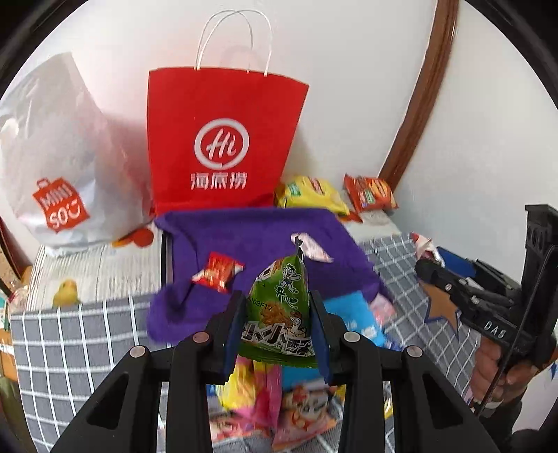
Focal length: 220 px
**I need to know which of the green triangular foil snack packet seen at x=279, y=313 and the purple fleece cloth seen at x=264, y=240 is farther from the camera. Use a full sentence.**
Depth comparison of the green triangular foil snack packet seen at x=279, y=313 and the purple fleece cloth seen at x=264, y=240: the farther is the purple fleece cloth.

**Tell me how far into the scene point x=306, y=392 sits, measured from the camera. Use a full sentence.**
The image puts point x=306, y=392 at a depth of 175 mm.

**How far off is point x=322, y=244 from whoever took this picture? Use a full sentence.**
The distance from the camera to point x=322, y=244 is 411 mm.

